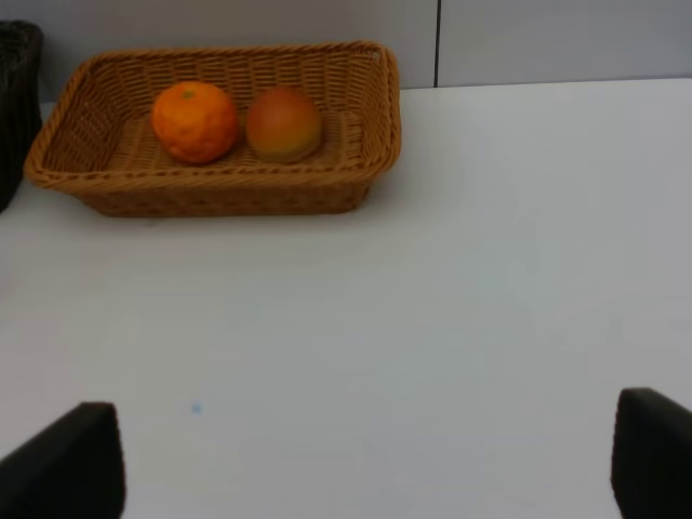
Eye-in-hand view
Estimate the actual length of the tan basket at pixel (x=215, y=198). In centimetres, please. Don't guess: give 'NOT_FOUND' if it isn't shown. 30.0
